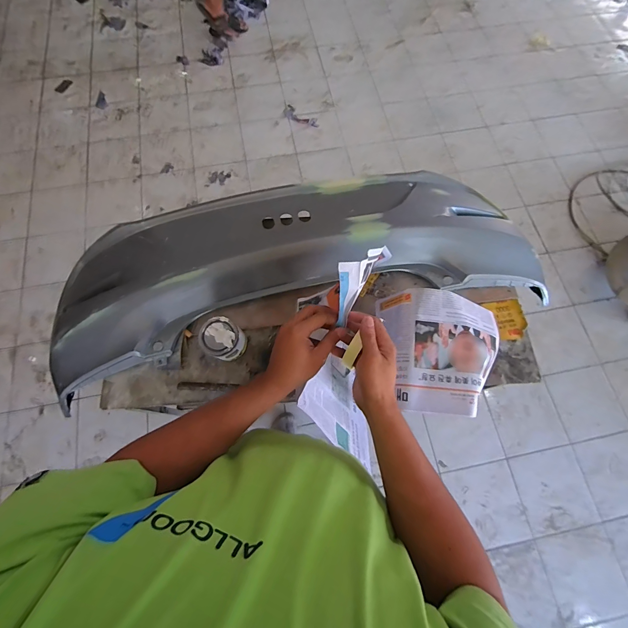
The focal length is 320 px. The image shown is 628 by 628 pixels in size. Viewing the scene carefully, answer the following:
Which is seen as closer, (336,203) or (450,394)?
(450,394)

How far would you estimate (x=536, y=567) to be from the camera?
132.4cm

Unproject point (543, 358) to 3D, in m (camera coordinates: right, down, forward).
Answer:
(1.111, 0.212, 1.568)

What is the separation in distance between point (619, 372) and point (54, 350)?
231.4 centimetres

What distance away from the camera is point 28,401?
58.51 inches

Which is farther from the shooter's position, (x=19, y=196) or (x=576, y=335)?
(x=19, y=196)

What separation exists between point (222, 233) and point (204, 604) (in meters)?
0.929

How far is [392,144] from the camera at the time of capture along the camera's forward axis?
2.086m

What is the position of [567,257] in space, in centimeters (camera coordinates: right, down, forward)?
(137.6, -30.8, 175.7)

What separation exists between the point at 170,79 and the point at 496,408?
2.843 metres

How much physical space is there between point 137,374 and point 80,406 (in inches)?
31.70

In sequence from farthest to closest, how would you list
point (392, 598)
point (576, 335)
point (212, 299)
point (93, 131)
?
1. point (93, 131)
2. point (576, 335)
3. point (212, 299)
4. point (392, 598)

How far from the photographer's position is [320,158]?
2007mm

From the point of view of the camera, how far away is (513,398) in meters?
1.498

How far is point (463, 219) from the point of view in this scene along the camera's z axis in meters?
0.998

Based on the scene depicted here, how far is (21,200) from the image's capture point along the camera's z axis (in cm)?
180.9

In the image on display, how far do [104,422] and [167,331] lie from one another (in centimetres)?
91.7

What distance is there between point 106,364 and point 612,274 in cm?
216.9

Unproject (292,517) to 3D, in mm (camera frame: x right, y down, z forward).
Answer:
(-19, 181, 290)

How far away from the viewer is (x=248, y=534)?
0.258m

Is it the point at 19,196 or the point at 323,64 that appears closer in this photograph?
the point at 19,196

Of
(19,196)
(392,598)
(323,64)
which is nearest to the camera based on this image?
(392,598)

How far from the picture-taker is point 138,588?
7.83 inches
